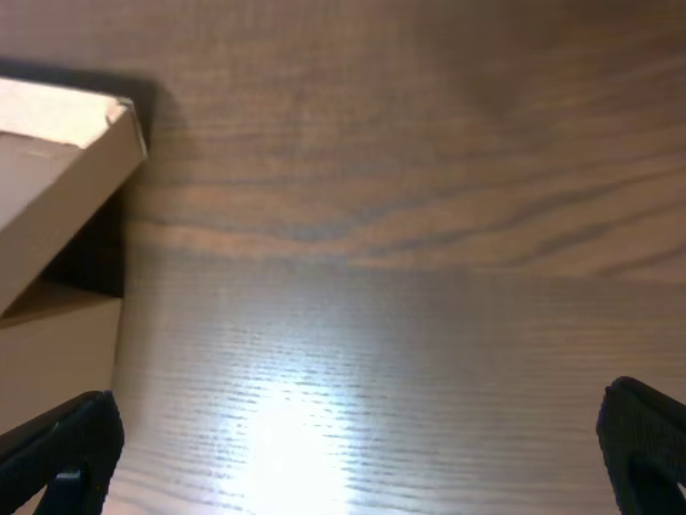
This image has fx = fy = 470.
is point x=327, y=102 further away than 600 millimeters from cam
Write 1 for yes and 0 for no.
0
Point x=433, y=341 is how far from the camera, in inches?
~10.8 inches.
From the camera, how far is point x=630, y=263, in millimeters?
~248 millimeters.
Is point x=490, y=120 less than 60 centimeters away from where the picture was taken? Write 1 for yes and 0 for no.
1
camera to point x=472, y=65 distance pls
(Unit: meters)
~0.257 meters.
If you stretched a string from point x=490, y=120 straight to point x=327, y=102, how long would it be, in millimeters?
~95 millimeters.
